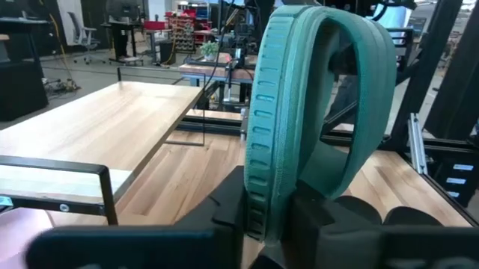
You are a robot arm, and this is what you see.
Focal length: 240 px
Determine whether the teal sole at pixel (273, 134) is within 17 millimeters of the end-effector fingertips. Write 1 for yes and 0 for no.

0

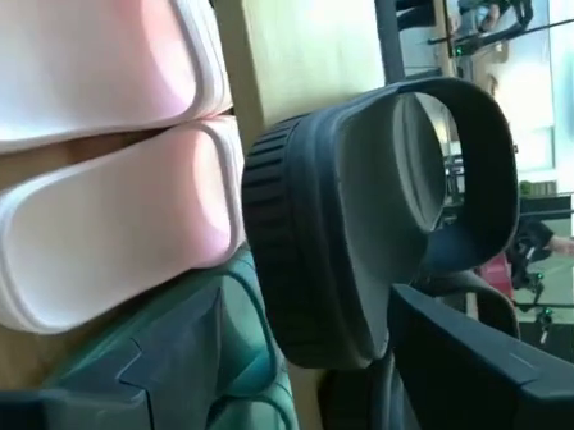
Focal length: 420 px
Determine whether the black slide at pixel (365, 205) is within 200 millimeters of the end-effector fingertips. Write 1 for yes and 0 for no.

1

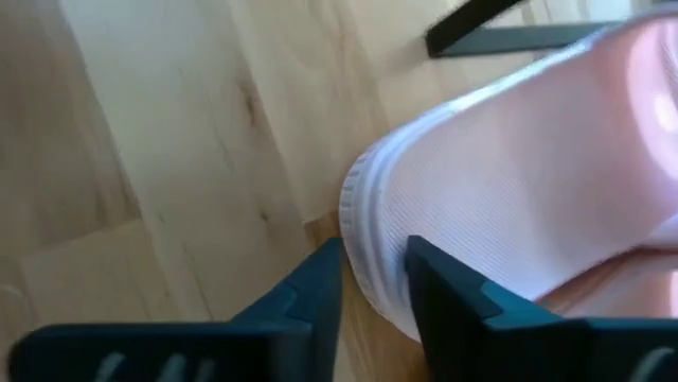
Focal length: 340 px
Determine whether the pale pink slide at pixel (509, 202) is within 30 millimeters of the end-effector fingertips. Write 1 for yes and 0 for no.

0

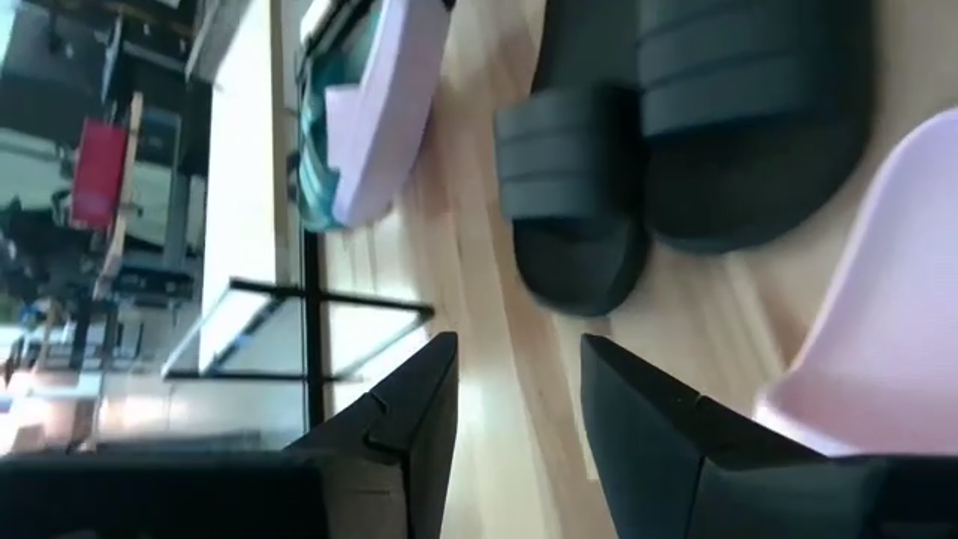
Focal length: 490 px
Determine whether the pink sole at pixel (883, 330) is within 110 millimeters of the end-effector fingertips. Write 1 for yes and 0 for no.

0

